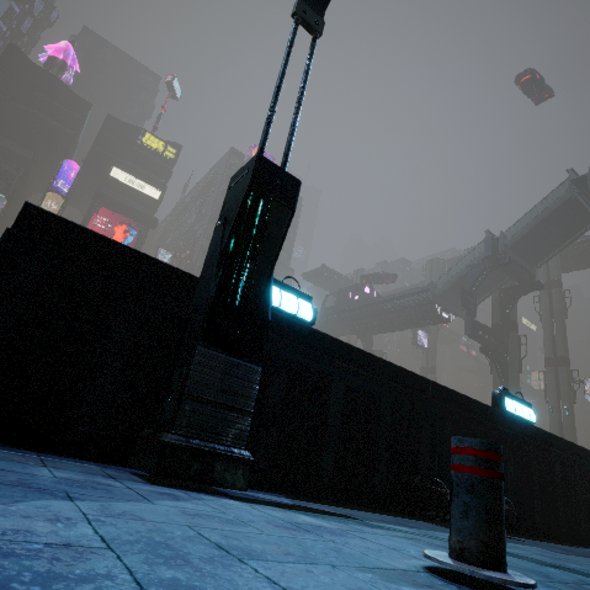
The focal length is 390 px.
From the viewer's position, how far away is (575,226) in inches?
1329

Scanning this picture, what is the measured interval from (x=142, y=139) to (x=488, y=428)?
66149 millimetres

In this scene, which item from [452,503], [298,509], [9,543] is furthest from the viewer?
[298,509]

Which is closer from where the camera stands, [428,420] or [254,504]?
[254,504]

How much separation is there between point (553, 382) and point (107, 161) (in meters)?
63.2

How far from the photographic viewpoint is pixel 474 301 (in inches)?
1336

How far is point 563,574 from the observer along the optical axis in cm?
288

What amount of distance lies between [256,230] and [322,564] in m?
3.16

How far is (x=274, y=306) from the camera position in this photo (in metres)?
4.92

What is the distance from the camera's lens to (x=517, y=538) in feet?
19.5

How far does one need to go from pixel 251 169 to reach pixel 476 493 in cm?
316

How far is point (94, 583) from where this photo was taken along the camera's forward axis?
821 mm

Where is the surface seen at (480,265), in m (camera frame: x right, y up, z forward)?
(15.72, 2.58, 34.57)

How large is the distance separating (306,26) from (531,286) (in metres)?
37.3

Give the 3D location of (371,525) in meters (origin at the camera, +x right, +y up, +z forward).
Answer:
(0.60, -1.86, 3.25)

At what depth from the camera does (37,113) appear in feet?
174

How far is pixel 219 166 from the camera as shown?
71.6 metres

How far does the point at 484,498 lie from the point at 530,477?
22.8ft

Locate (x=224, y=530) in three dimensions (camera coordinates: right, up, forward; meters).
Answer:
(-0.31, -1.01, 1.69)

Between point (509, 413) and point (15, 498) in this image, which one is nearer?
point (15, 498)

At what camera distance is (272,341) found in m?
4.61

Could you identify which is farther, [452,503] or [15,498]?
[452,503]

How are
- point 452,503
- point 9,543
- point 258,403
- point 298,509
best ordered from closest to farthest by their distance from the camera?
1. point 9,543
2. point 452,503
3. point 298,509
4. point 258,403
